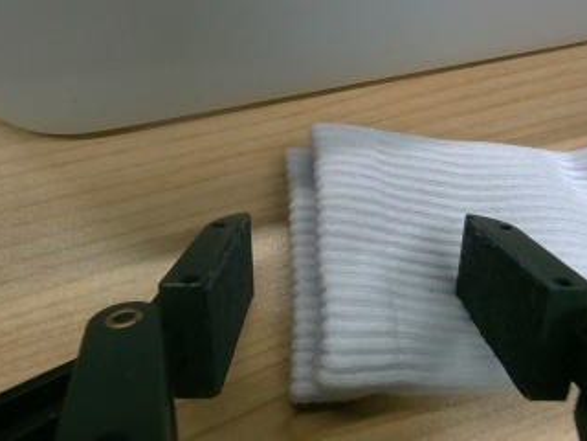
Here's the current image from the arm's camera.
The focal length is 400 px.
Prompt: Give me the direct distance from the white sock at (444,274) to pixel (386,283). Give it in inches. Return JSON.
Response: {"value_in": 0.8}

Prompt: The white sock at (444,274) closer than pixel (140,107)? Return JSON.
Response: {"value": true}

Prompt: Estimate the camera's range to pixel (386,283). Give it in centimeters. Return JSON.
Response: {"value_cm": 13.5}

